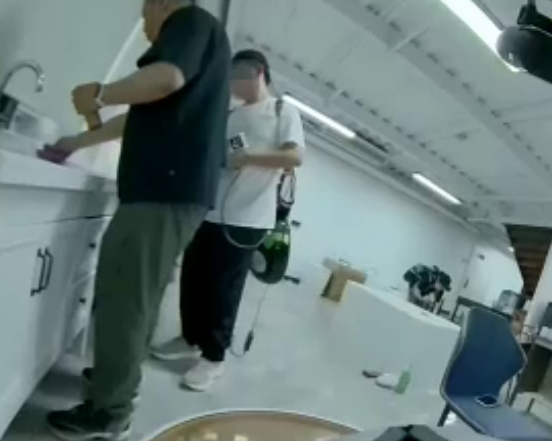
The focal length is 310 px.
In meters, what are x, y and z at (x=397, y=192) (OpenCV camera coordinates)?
(2.085, -0.541, 5.221)

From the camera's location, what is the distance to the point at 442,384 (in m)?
1.012

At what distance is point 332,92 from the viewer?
4.284 metres

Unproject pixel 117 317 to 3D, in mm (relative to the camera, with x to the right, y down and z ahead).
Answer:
(-476, 261, 911)

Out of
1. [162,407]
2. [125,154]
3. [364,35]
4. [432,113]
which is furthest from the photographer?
[432,113]

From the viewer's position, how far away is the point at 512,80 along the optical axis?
88.22 inches

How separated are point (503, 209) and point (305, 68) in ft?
12.519

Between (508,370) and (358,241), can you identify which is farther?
(358,241)

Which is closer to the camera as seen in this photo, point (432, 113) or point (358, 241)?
point (432, 113)

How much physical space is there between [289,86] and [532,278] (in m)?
4.858

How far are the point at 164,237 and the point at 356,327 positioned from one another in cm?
225.0

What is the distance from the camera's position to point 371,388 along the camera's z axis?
1886 millimetres

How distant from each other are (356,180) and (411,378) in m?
3.884

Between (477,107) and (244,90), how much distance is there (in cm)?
255.9

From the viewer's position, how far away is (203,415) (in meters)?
0.550

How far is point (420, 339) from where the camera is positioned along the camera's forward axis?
204.1cm

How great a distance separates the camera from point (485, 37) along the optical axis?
5.493 feet

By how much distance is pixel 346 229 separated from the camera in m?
5.370

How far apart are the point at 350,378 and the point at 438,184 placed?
3.884 meters

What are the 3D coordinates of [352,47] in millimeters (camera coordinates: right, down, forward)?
(705, -1910, 3221)

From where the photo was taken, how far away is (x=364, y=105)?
433.5cm

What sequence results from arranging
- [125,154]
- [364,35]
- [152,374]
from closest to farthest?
[125,154] < [152,374] < [364,35]
